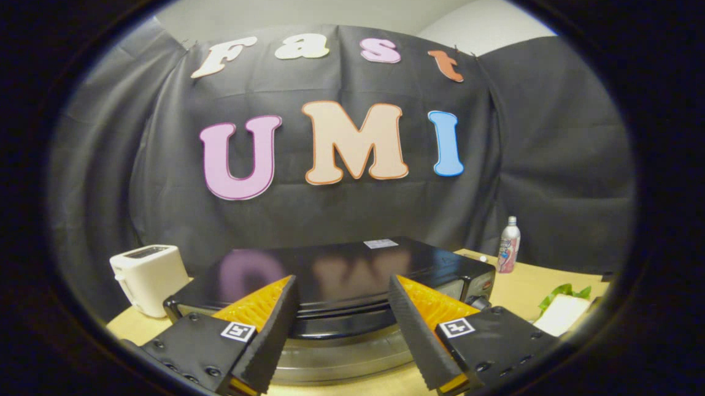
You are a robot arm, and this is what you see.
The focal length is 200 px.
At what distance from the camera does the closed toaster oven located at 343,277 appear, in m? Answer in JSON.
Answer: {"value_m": 0.20}
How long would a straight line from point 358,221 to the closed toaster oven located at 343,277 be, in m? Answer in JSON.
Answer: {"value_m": 0.49}
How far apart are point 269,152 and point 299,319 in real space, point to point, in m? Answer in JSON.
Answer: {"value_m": 0.62}
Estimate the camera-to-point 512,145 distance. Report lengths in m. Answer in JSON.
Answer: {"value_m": 0.77}
